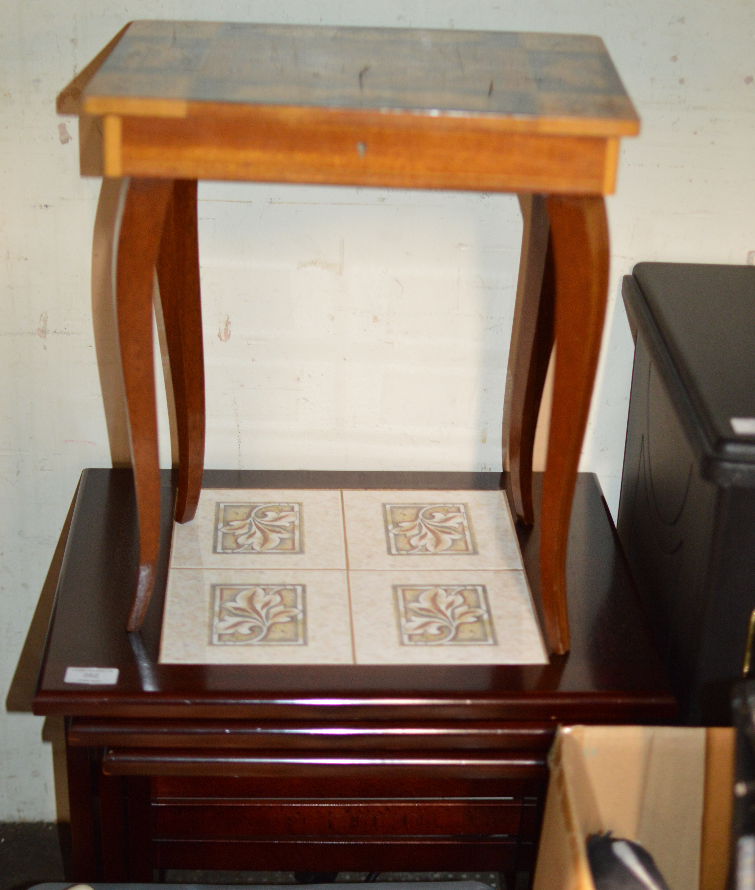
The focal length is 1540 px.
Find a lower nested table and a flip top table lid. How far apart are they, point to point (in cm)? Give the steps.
Lower nested table: at (323, 718), depth ~ 124.0 cm
Flip top table lid: at (368, 75), depth ~ 114.1 cm
Gap across the image ~ 49.6 cm
Depth gap = 124.0 - 114.1 = 9.9 cm
Total distance = sqrt(gap across the image**2 + depth gap**2) = sqrt(49.6**2 + 9.9**2) = 50.6 cm
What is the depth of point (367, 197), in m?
1.427
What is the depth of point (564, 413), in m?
1.192
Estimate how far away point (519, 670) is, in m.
1.271
